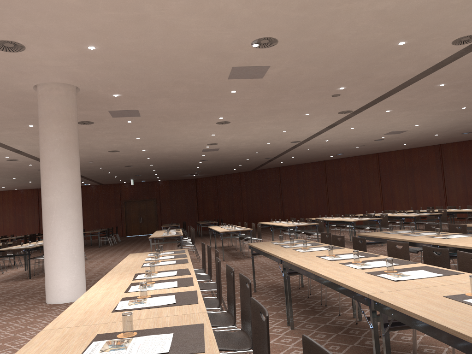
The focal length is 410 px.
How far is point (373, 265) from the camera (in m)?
3.783
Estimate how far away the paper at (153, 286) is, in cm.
349.3
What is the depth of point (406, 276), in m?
3.144
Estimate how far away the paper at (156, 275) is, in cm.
414.7
